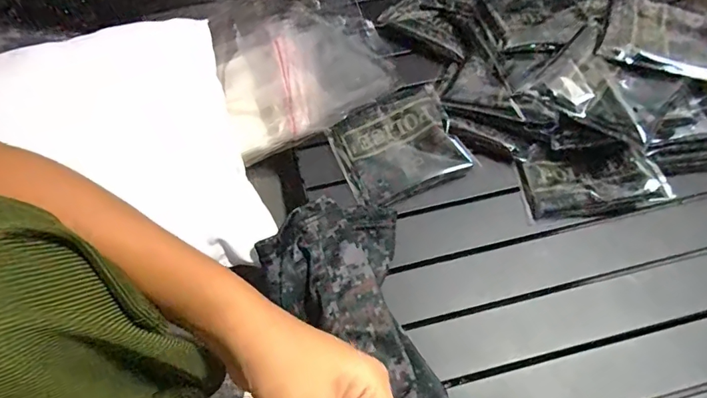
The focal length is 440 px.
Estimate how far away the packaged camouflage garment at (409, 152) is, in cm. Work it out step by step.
Opposite edges: (357, 203), (469, 151)
Real size ≈ 14.2 cm
Size in the image = √((469 - 357)² + (203 - 151)²) = 123 px
Distance = focal length × real size / size in the image = 440 × 14.2 / 123 = 50.8 cm
